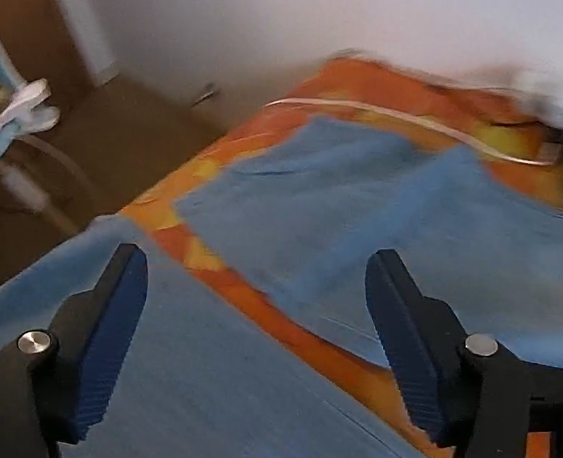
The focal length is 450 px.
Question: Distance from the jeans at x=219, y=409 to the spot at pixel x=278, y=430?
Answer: about 4.8 cm

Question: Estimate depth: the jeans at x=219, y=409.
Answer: about 31.7 cm

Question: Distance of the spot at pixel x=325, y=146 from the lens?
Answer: about 49.0 cm

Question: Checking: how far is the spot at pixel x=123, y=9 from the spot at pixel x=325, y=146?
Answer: about 106.5 cm

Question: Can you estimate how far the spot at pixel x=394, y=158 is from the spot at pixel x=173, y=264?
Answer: about 24.7 cm

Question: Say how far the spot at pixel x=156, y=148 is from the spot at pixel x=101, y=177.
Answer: about 17.8 cm

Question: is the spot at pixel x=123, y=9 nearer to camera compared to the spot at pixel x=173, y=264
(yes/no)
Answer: no

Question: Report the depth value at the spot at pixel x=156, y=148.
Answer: about 120.9 cm

